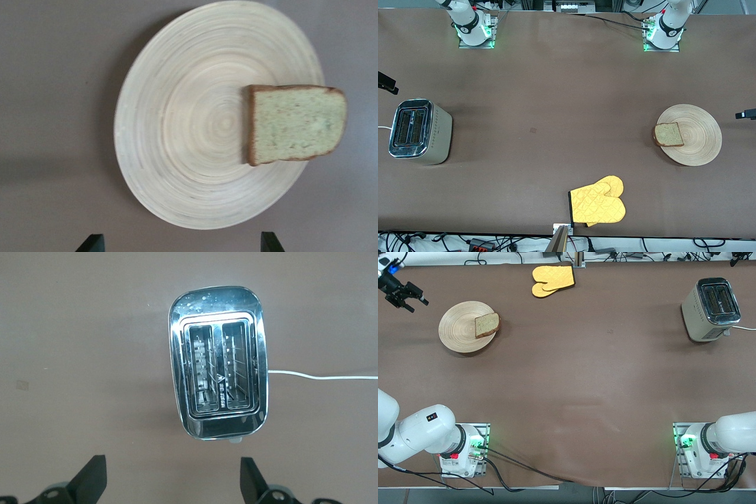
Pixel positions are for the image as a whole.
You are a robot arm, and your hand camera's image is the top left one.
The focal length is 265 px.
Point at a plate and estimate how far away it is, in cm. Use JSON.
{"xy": [179, 128], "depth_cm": 34.5}
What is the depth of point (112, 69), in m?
0.303
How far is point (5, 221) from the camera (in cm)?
30.4
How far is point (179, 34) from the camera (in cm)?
28.8
